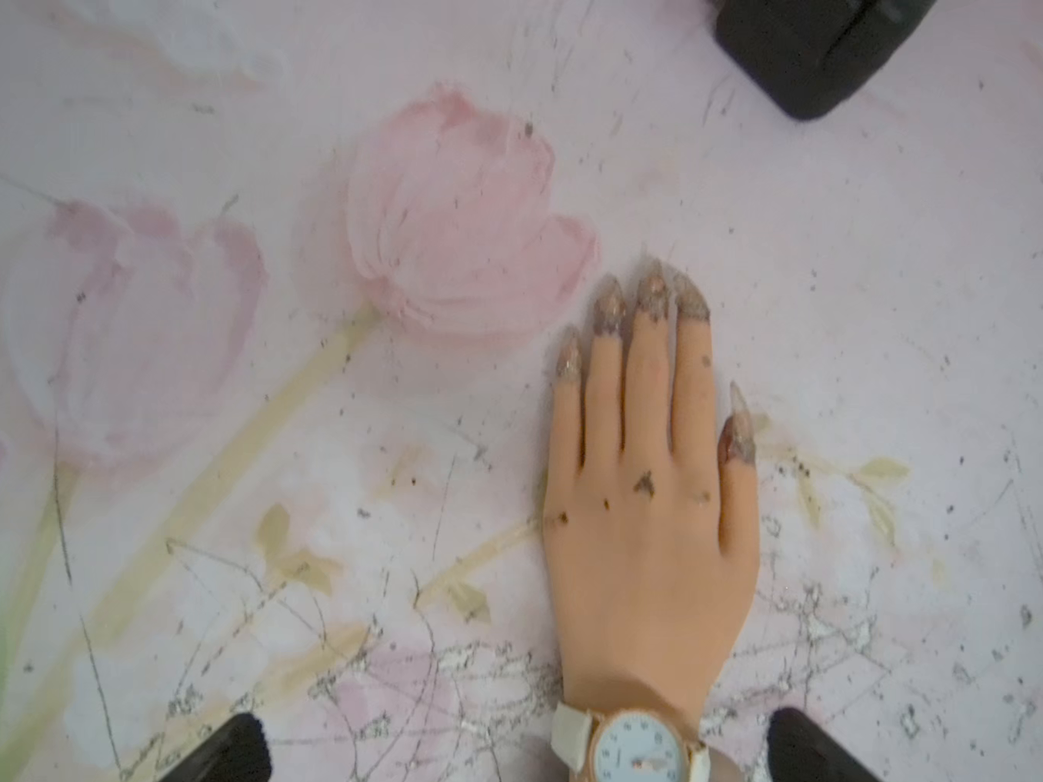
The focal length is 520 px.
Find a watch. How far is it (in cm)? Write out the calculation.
Location: (627, 751)
Edges: (563, 761), (710, 773)
Span in pixels = √((710 − 563)² + (773 − 761)²) = 147 px
Real span ≈ 5.0 cm
Depth = focal length × real span / span in pixels = 520 × 5.0 / 147 = 17.7 cm
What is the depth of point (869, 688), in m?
0.240
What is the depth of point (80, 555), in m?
0.184
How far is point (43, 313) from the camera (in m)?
0.190
